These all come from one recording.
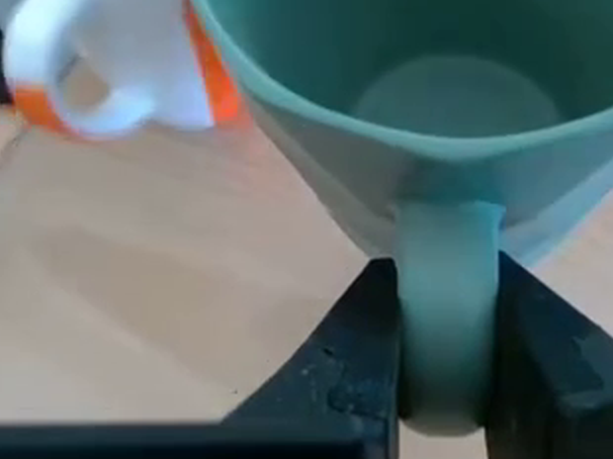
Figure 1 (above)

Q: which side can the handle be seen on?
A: right
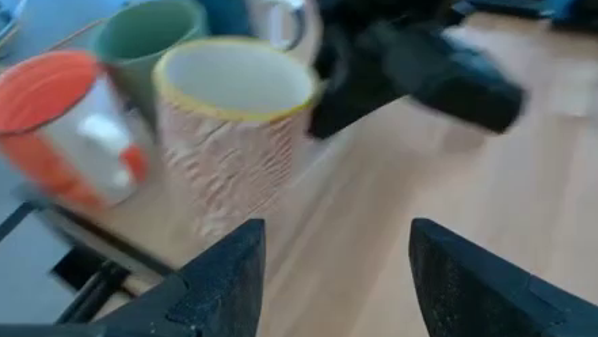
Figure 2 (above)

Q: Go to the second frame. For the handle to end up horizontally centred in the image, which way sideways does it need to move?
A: right
